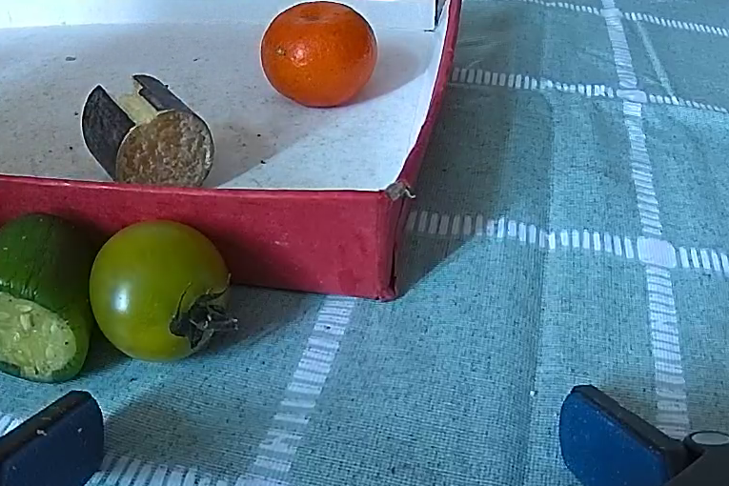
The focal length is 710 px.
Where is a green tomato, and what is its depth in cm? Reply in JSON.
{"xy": [156, 278], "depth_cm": 15.9}
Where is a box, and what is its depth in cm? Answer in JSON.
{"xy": [304, 197], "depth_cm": 17.2}
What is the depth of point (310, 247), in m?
0.180
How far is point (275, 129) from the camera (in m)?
0.257
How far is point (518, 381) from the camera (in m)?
0.163
